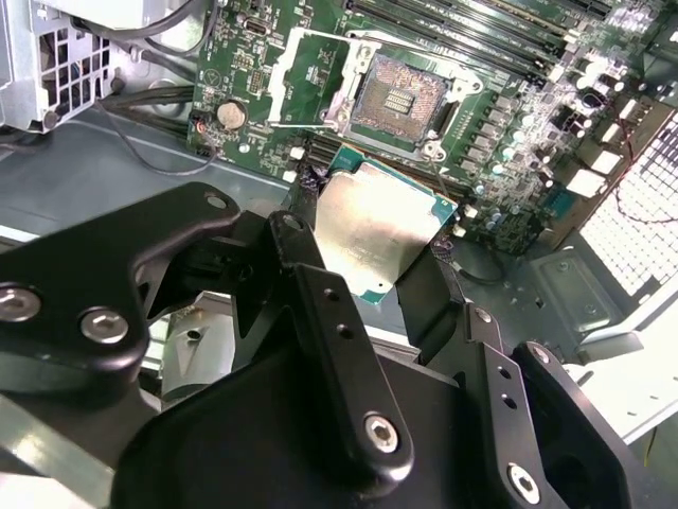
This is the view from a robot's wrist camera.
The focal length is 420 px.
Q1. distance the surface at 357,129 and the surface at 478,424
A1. That's roughly 10.6 in.

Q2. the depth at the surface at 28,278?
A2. 2.6 in from the camera.

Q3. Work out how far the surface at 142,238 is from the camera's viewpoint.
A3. 3.3 in or so.

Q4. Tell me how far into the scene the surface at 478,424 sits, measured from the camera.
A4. 3.1 in from the camera.

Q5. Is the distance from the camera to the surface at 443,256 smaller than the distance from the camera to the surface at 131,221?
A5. No.

